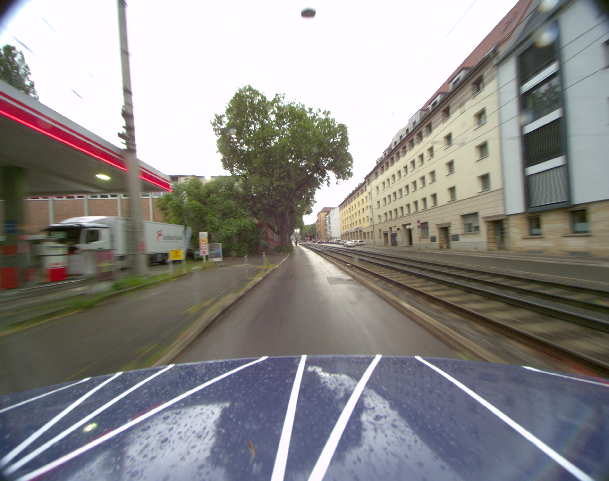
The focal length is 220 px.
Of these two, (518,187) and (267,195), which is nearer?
(518,187)

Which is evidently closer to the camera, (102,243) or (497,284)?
(497,284)

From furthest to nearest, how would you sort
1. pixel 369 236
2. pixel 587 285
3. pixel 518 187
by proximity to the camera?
pixel 369 236
pixel 518 187
pixel 587 285

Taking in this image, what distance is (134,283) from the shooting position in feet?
25.5

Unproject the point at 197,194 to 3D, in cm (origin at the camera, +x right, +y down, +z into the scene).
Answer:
(-1073, -458, 2231)

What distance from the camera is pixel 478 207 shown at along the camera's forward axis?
69.1 ft

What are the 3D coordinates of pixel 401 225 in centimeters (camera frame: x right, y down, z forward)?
(1592, -237, 3633)

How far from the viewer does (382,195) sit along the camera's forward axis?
4321 cm

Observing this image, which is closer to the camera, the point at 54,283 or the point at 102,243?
the point at 54,283

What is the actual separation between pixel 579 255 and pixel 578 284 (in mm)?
10132

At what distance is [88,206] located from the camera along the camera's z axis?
25928 millimetres

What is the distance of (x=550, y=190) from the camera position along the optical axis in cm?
1512

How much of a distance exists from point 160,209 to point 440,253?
30.3 m

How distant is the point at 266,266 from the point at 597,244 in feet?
63.8

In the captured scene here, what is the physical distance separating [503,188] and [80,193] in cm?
2907

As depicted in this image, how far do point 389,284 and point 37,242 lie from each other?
13708 millimetres

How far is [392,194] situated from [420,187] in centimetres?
873

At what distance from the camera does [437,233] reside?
2715cm

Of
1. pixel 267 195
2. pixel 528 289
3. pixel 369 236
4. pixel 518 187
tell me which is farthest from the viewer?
pixel 369 236

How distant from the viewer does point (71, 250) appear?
1141 centimetres

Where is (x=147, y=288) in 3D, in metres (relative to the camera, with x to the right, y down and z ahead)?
(-5.47, 1.68, 7.67)

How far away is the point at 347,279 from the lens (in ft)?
31.8

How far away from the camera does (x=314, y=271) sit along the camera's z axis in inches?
509
